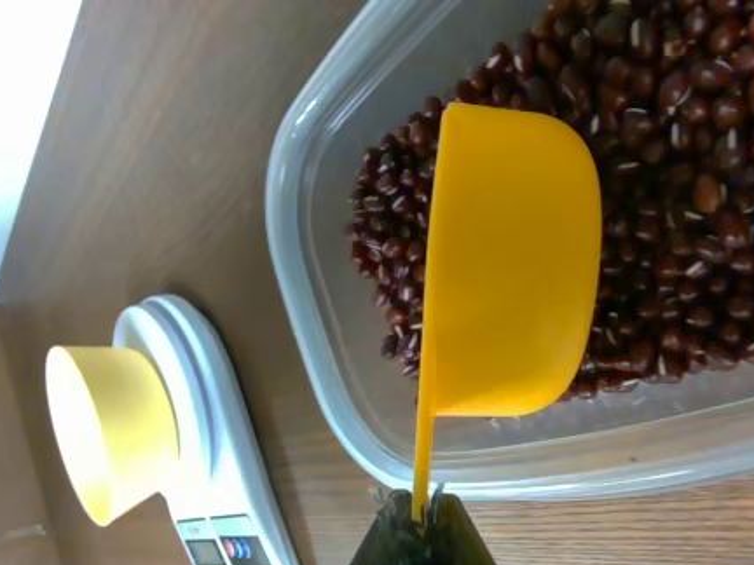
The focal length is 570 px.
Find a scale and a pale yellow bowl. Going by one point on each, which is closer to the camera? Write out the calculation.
Scale: at (213, 482), depth ≈ 37.5 cm
Pale yellow bowl: at (109, 398), depth ≈ 33.1 cm
Depths: 33.1 < 37.5
Answer: pale yellow bowl
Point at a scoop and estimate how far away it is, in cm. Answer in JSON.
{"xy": [512, 264], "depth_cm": 10.0}
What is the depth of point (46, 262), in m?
0.685
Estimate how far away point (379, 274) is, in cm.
18.1
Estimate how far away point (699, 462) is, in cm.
9.6
